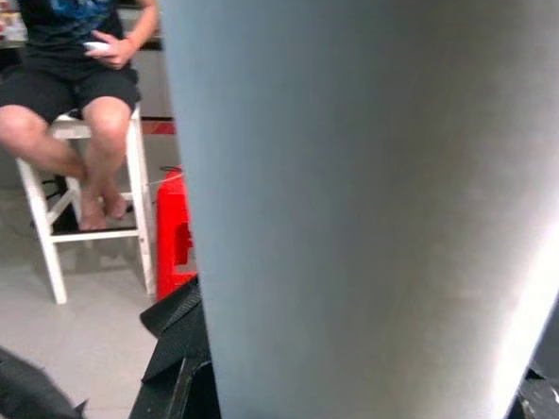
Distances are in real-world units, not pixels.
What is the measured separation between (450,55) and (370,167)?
0.014m

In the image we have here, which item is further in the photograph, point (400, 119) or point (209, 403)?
point (209, 403)

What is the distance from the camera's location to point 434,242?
0.147 ft

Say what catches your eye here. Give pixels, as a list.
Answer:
- white stool (51, 218)
- person (69, 49)

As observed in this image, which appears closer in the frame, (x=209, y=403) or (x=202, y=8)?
(x=202, y=8)

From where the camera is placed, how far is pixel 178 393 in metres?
0.061

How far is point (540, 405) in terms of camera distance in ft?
0.201

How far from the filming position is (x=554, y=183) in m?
0.043

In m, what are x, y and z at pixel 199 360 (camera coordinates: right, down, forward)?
(-0.014, 0.026, 0.065)

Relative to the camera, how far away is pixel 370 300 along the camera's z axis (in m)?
0.049

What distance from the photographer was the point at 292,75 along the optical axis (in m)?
0.040

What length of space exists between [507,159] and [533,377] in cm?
4.5

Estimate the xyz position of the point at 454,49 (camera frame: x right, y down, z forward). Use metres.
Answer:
(0.017, -0.016, 0.037)

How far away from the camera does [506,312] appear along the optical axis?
2.00 inches

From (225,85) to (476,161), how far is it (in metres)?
0.029

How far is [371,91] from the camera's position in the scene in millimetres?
39
